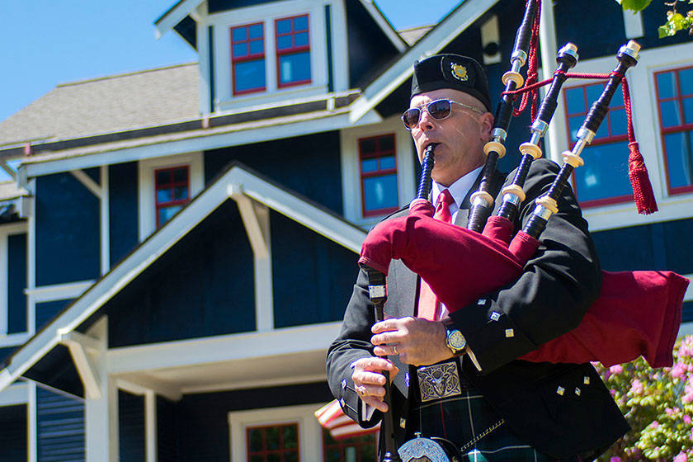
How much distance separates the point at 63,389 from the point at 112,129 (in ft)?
16.7

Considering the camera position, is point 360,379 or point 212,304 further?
point 212,304

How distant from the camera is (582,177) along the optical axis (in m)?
14.5

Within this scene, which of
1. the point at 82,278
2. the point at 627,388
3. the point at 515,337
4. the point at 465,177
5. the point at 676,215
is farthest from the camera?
the point at 82,278

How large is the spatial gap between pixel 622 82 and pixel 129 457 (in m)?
12.9

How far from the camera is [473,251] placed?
3098 mm

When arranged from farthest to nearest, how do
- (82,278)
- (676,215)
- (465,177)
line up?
(82,278) > (676,215) > (465,177)

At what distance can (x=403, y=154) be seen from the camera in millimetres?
15874

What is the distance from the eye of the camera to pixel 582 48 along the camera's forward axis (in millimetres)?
14824

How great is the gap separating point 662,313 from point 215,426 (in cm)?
1386

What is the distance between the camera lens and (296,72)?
17.2 m

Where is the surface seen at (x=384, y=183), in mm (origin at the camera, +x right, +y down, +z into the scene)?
(525, -650, 16042)

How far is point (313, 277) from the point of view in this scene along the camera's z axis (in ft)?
46.7

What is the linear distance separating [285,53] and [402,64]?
296cm

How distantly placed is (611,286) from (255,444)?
13603mm

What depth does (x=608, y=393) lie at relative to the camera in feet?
11.2

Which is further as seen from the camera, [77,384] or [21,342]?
[21,342]

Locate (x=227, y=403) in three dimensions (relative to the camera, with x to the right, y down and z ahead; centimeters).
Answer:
(-169, 245, 1658)

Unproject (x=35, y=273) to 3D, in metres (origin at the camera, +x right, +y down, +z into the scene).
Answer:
(-4.69, 0.64, 17.58)

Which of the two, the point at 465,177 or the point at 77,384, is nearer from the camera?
the point at 465,177

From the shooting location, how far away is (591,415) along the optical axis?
10.6ft

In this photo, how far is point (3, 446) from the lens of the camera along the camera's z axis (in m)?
18.3

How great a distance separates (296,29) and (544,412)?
47.8 ft
